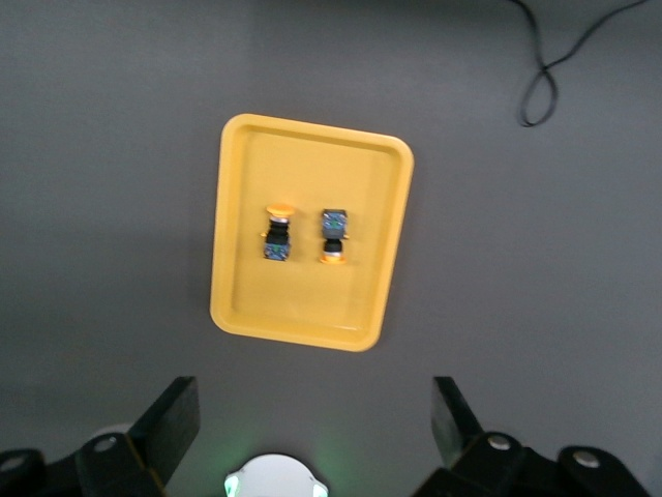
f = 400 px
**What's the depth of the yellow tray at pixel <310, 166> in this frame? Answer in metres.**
about 0.586 metres

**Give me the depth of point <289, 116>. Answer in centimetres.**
about 57.0 centimetres

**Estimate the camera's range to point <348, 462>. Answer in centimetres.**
about 73.5 centimetres

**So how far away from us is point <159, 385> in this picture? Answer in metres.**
about 0.701 metres

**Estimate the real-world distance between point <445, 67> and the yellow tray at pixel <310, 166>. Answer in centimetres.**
about 22.9 centimetres

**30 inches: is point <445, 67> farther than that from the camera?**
no

